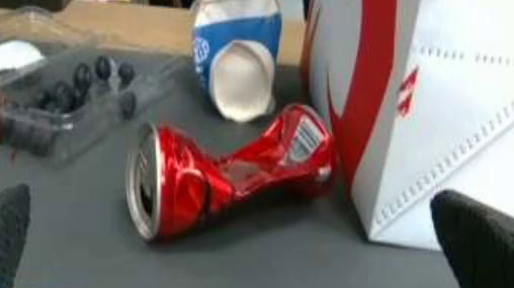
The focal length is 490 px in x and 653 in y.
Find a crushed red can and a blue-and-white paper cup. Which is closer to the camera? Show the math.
Crushed red can: at (228, 169), depth ≈ 32.2 cm
Blue-and-white paper cup: at (237, 57), depth ≈ 45.3 cm
Comparison: 32.2 < 45.3
Closer: crushed red can
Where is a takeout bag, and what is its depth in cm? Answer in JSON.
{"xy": [501, 17], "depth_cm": 26.1}
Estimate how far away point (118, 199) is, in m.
0.35
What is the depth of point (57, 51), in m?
0.56
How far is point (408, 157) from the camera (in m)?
0.30
